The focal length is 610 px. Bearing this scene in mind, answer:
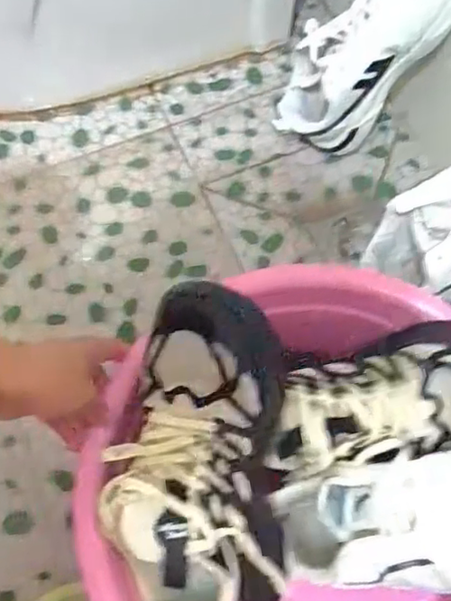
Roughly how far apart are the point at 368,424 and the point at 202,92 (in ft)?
1.86

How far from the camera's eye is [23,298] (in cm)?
75.0

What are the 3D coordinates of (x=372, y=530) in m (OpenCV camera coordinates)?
(0.115, 0.179, 0.479)

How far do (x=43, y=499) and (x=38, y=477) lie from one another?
2.4 cm

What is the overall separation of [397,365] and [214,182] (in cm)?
40.3

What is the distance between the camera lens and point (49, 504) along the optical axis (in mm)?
642

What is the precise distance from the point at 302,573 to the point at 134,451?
7.30 inches

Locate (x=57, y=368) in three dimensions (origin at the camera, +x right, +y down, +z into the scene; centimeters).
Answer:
(-12.0, 4.8, 44.0)

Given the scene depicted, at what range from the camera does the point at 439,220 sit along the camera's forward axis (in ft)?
1.95

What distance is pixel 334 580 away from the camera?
1.605ft

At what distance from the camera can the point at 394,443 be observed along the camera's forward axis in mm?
511

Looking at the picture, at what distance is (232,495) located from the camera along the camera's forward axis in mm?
455

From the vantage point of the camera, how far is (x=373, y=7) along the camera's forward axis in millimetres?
656

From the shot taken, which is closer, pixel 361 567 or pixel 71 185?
pixel 361 567

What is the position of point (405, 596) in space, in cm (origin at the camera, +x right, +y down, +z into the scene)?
(17.6, 29.0, 60.2)

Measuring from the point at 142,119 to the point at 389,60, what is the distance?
0.35 m

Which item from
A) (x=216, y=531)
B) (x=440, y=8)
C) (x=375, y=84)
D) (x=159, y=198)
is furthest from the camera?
(x=159, y=198)

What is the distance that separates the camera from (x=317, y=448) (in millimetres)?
513

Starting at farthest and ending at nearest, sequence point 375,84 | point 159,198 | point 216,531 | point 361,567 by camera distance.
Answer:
point 159,198 > point 375,84 > point 361,567 > point 216,531

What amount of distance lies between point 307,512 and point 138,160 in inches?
19.48

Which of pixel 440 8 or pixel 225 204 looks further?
pixel 225 204

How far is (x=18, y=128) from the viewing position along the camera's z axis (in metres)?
0.86

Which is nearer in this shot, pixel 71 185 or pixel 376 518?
pixel 376 518
